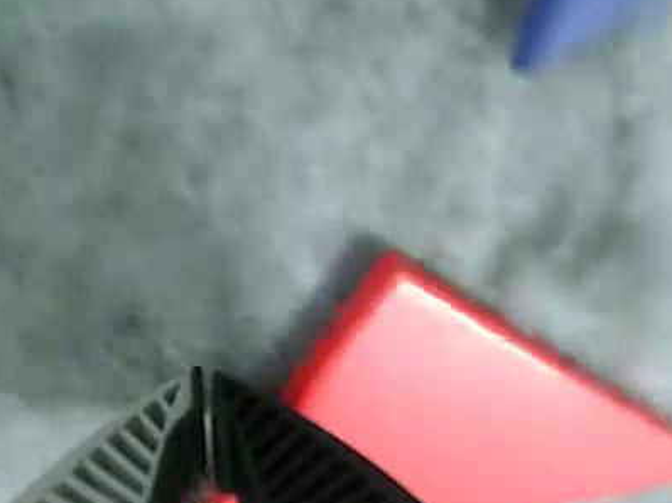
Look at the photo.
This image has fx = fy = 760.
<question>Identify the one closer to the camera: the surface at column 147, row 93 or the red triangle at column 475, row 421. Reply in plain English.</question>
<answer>Of the red triangle at column 475, row 421 and the surface at column 147, row 93, the one nearer the lens is the surface at column 147, row 93.</answer>
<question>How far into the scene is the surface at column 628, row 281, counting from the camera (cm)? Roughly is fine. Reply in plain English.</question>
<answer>From the viewpoint of this photo, the surface at column 628, row 281 is 13cm away.</answer>
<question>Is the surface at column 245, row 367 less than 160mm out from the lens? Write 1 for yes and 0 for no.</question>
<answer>1</answer>
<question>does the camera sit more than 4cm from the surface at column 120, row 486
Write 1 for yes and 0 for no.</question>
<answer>1</answer>
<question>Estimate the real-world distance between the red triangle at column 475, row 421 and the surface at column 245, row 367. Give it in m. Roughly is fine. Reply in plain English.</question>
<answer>As the crow flies, the red triangle at column 475, row 421 to the surface at column 245, row 367 is 0.04m.</answer>
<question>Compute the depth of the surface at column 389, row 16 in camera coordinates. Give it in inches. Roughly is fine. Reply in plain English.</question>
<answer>The camera is separated from the surface at column 389, row 16 by 4in.</answer>
